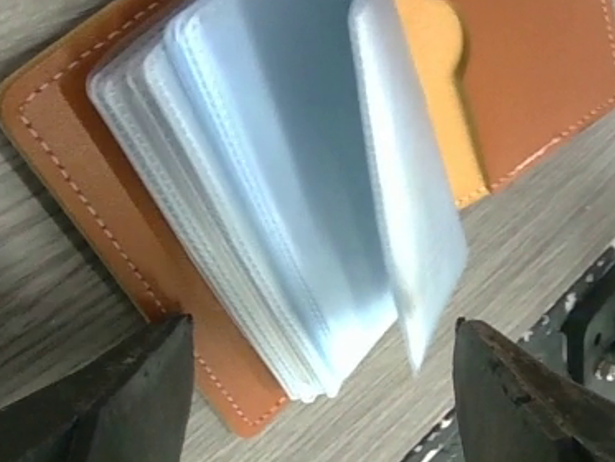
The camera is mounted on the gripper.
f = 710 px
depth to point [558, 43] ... 19.7 cm
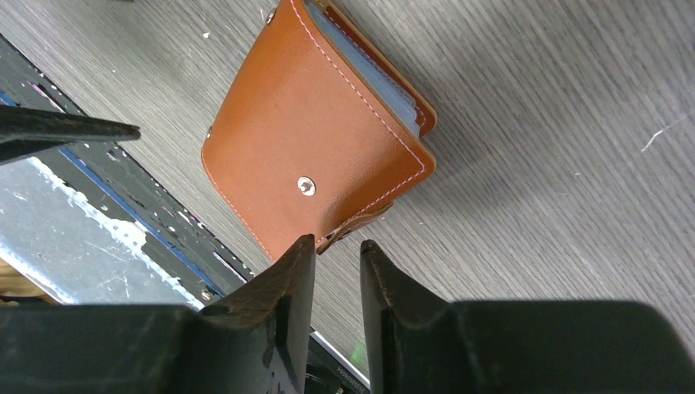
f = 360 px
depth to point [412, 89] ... 12.8 cm
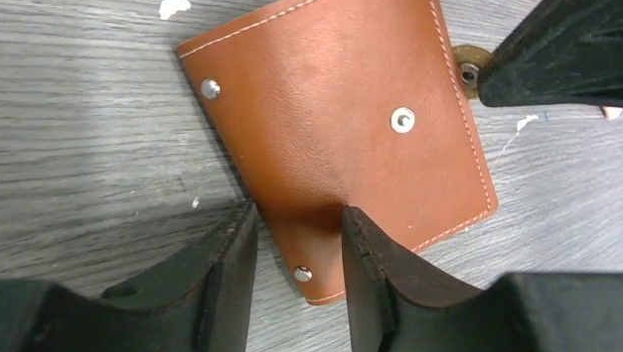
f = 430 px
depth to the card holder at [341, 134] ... 14.0 cm
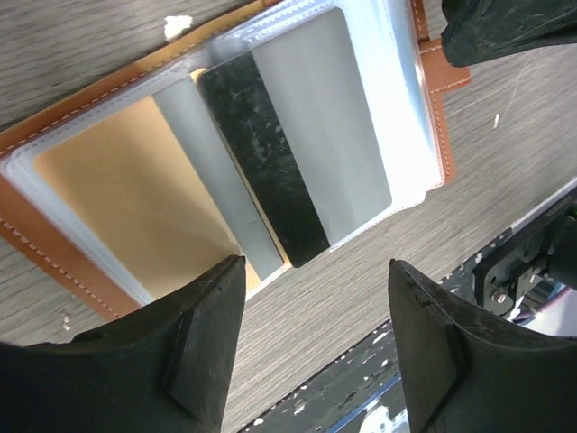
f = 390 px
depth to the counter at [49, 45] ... 10.8 cm
